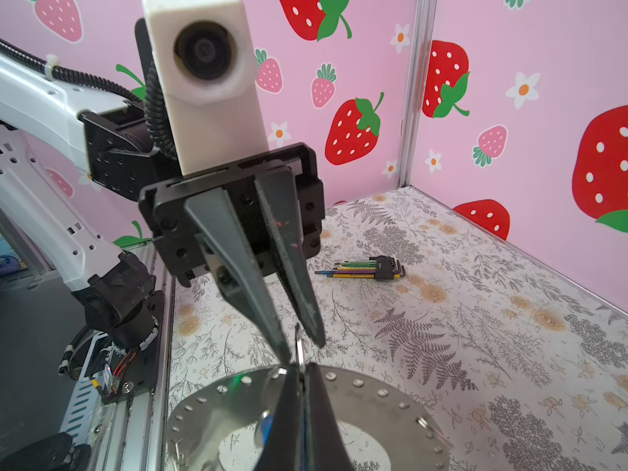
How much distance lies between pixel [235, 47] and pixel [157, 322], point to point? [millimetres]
498 millimetres

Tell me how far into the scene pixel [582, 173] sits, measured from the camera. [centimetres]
48.4 centimetres

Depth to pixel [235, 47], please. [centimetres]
10.2 centimetres

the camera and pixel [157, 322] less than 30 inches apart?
yes

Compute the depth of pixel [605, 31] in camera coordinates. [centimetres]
41.7 centimetres

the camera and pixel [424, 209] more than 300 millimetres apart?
yes

